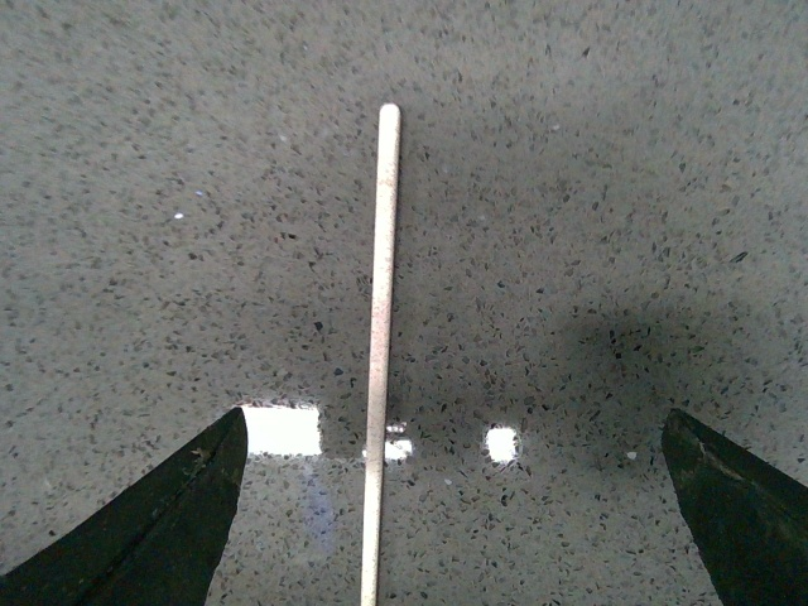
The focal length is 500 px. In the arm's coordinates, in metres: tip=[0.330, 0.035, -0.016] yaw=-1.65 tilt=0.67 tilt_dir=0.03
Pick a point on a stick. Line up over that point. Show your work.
Stick: pixel (388, 116)
Where the gripper would land: (443, 403)
Error right in the image: about -0.020 m
Error up in the image: about 0.099 m
Image right, in the arm's axes = (cos(yaw), sin(yaw)) = (cos(-1.65), sin(-1.65)) = (-0.079, -0.997)
Image up, in the arm's axes = (-sin(yaw), cos(yaw)) = (0.997, -0.079)
Move = error right * image right + error up * image up = -0.020 * (-0.079, -0.997) + 0.099 * (0.997, -0.079) = (0.100, 0.012) m
New position = tip + move = (0.330, 0.035) + (0.100, 0.012) = (0.430, 0.047) m
Distance to move = sqrt(0.100^2 + 0.012^2) = 0.101 m
Lined up before moving (within 0.02 m)? 0.101 >= 0.02, so no
